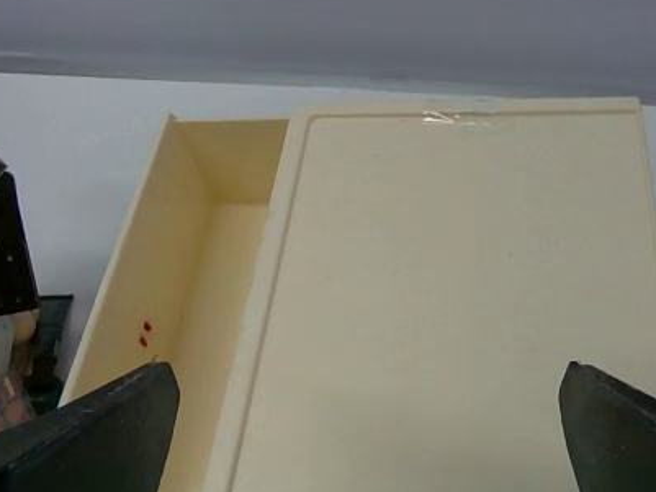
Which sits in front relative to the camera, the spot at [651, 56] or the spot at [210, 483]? spot at [210, 483]
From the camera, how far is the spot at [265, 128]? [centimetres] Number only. 34
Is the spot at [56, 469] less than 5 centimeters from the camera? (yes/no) no
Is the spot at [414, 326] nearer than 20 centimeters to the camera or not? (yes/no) no
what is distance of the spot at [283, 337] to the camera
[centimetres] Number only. 26
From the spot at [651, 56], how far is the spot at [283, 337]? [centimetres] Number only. 51
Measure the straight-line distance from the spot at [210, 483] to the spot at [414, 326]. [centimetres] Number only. 10
